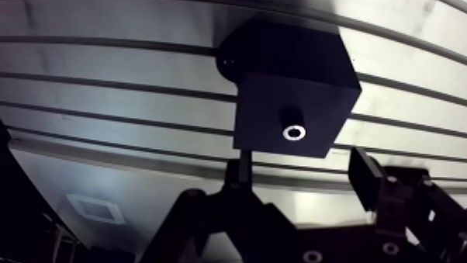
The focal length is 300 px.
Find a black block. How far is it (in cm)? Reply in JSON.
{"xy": [285, 61], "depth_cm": 18.6}
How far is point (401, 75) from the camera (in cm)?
25.1
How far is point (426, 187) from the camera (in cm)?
12.2
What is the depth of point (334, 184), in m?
0.388
